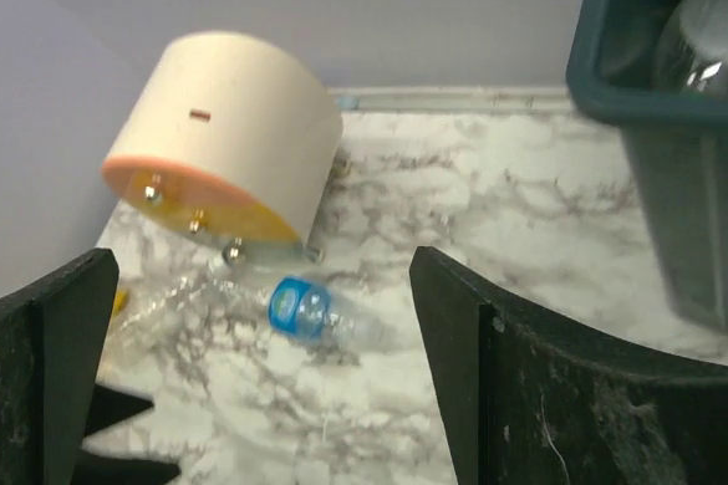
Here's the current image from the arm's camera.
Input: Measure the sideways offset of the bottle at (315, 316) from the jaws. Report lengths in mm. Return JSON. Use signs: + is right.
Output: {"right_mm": 41}
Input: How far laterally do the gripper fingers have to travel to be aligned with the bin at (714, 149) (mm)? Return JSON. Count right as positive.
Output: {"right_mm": 179}
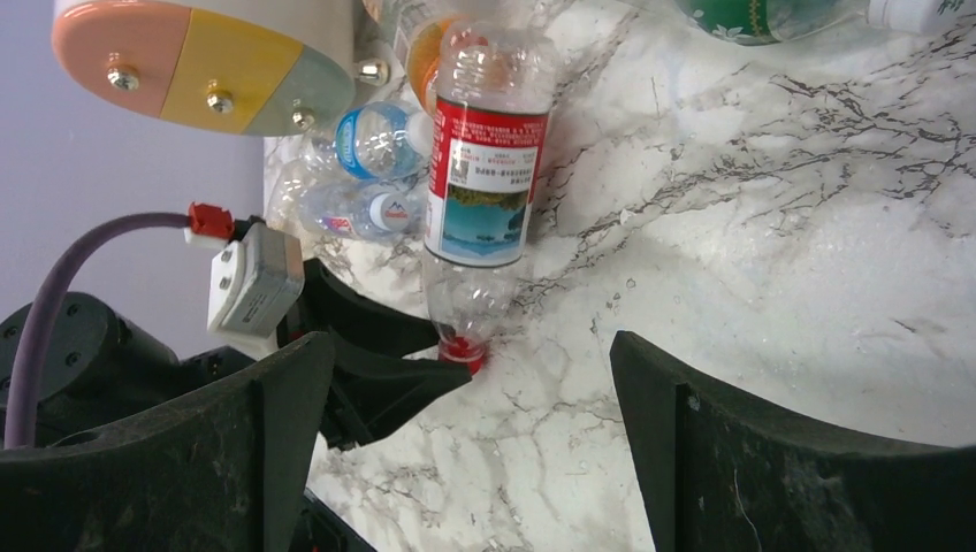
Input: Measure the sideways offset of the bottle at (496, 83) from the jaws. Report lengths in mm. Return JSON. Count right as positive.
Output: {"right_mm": 11}
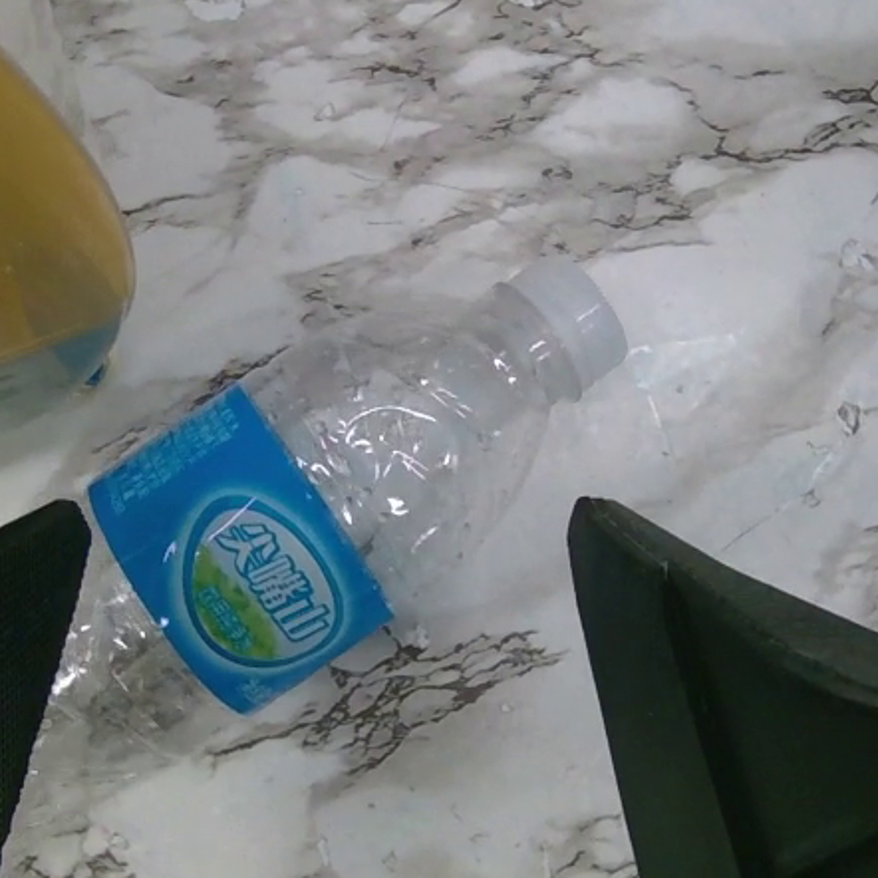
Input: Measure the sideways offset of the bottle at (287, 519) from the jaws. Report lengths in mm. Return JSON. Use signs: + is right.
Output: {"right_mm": -8}
